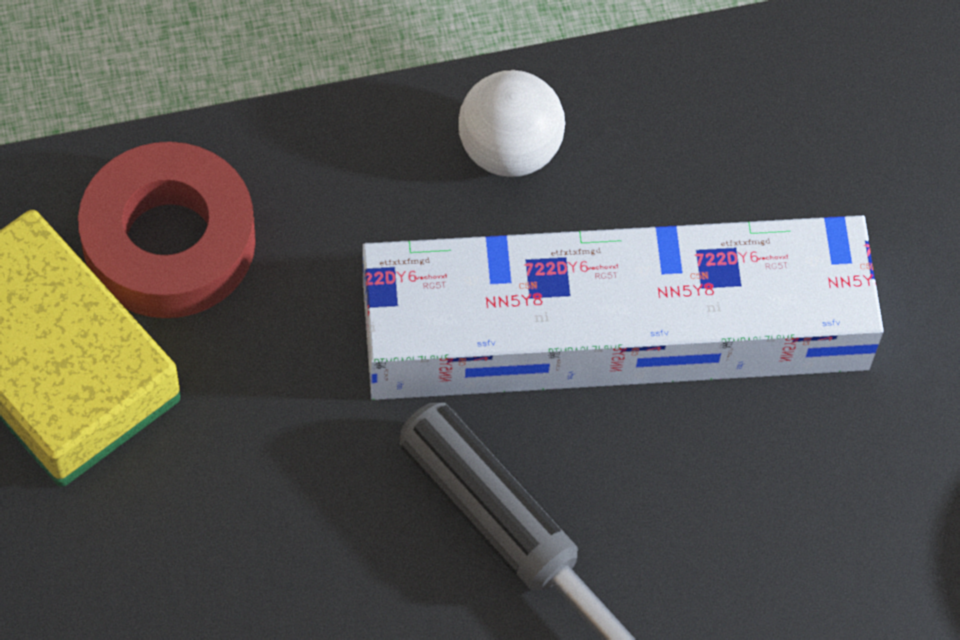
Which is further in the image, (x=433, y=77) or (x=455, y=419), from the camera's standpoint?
(x=433, y=77)

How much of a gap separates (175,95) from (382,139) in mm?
1100

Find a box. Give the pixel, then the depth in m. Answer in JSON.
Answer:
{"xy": [619, 307], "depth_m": 1.003}

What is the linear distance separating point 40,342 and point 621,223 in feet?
0.734

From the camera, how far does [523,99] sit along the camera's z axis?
1033mm

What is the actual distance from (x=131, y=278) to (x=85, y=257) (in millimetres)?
25

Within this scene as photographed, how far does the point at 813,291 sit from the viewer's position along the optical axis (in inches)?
39.69

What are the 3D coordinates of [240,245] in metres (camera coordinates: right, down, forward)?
(-0.088, -0.027, 1.025)

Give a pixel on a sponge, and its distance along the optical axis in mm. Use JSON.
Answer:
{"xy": [71, 356], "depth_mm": 992}

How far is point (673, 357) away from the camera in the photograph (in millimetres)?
1007

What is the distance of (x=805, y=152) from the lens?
1073 mm

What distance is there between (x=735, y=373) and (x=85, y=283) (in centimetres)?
23.9

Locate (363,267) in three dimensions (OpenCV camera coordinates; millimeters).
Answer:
(-43, -19, 1025)

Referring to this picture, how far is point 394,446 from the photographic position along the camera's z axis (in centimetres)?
101.1

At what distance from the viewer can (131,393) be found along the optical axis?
3.236ft

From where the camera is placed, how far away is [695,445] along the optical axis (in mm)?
1015

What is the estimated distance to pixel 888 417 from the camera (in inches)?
40.28

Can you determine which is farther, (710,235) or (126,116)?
(126,116)

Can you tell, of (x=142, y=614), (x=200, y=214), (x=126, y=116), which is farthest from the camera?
(x=126, y=116)
